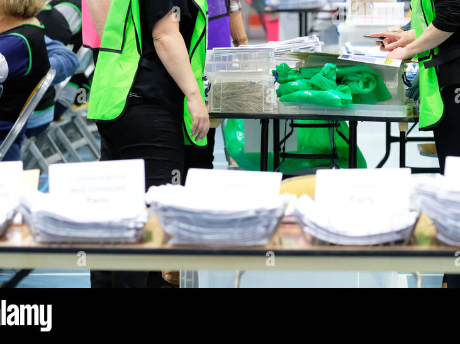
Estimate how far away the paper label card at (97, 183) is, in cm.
379.1
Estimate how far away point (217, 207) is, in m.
3.623
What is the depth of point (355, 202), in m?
3.771
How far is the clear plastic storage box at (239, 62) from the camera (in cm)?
591.0
